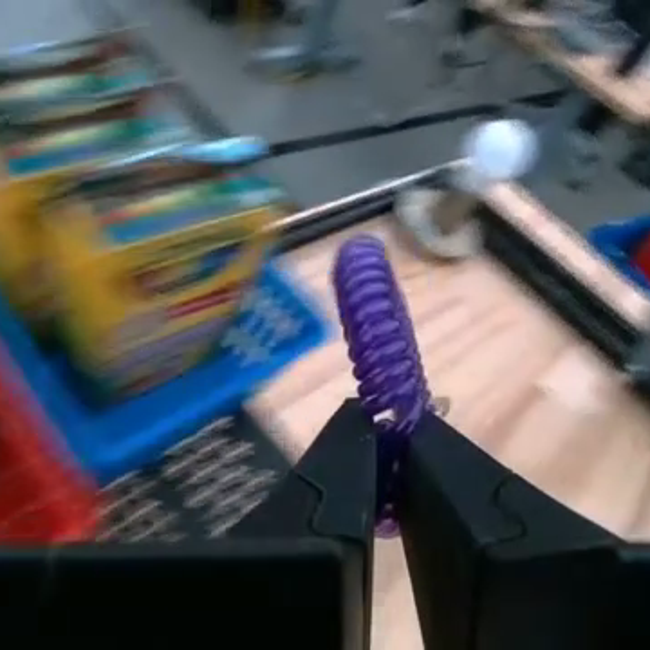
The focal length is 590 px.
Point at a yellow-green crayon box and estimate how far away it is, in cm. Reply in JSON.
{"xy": [156, 251], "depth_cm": 19.2}
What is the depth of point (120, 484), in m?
0.23
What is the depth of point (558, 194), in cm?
280.8
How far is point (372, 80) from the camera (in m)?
3.04
